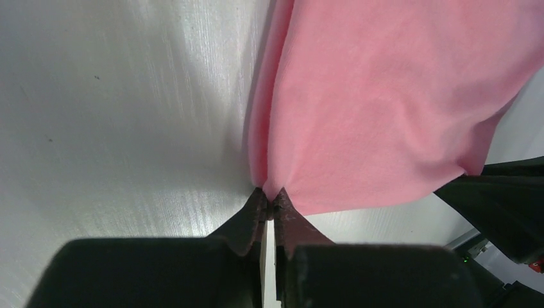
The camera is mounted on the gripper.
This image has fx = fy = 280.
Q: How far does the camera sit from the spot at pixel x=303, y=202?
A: Depth: 163 mm.
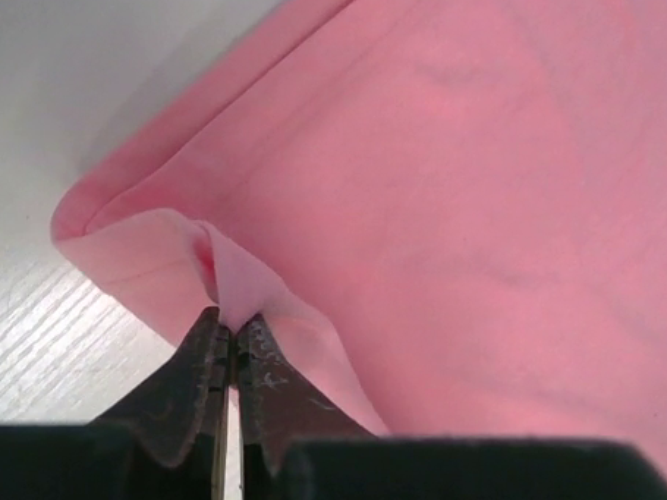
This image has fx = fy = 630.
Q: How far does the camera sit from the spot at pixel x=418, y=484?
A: Depth: 34 mm.
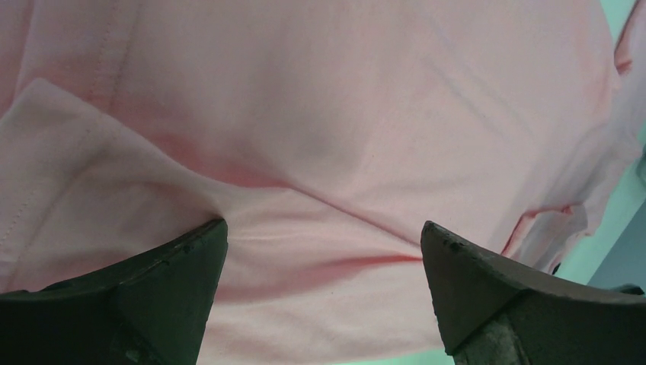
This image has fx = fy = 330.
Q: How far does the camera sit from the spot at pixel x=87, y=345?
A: Depth: 65 mm.
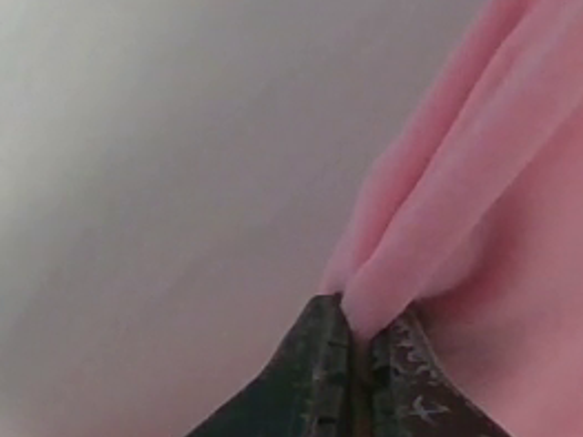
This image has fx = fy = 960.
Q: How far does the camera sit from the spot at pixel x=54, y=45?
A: Depth: 189 mm.
